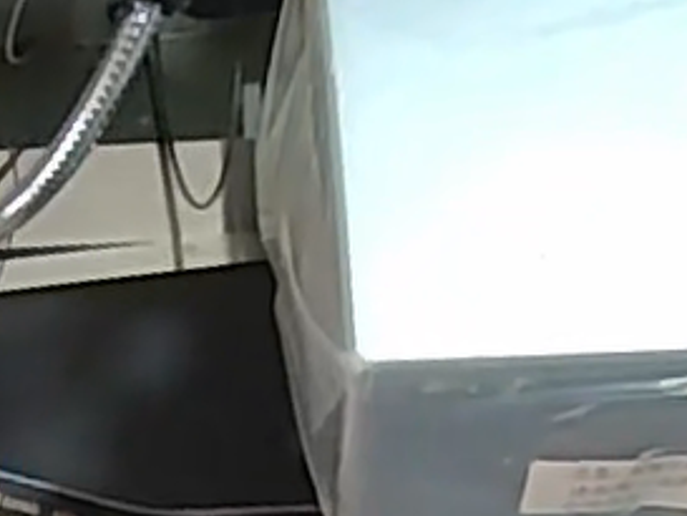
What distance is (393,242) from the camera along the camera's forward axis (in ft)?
0.867

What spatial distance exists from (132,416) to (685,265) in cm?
29.9

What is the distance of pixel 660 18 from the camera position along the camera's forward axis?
29.3 centimetres

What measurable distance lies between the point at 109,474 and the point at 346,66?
0.284 m

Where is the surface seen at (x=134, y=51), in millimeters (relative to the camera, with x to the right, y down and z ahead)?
(-43, -43, 311)

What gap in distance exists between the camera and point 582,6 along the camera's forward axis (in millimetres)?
296

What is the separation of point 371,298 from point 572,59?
2.61 inches

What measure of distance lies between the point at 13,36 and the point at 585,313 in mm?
1085

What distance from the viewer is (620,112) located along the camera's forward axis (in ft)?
0.927

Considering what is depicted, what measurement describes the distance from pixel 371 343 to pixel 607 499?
60 mm

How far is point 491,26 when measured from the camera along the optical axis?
293mm

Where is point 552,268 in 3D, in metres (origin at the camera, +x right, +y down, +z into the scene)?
(0.035, 0.002, 0.263)

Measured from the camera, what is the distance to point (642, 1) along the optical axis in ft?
0.972

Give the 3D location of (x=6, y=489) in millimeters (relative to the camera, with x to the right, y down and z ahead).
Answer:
(-109, 75, 487)

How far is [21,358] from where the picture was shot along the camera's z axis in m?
0.539

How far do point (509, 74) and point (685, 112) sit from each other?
0.032 meters

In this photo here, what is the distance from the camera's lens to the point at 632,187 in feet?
0.897

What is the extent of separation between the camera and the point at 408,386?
0.834ft
